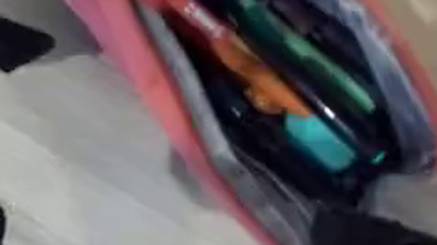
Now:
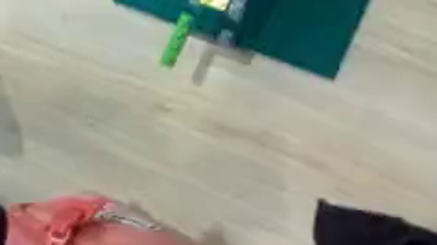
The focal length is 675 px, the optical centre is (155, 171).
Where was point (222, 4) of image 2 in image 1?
out of view
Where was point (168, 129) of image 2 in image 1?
out of view
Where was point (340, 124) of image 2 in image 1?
out of view
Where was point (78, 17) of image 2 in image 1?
out of view
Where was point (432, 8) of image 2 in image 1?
out of view
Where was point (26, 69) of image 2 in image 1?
out of view
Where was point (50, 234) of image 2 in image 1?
out of view
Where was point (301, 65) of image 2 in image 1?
out of view
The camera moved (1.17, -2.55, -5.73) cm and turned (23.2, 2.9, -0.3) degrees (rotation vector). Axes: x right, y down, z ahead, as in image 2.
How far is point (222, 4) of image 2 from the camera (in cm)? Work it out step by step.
Same point in image 1: out of view, so can't triangulate
Depth by eye: about 37.9 cm
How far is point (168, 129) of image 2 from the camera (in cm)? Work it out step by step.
Same point in image 1: out of view, so can't triangulate
Depth by eye: about 43.8 cm
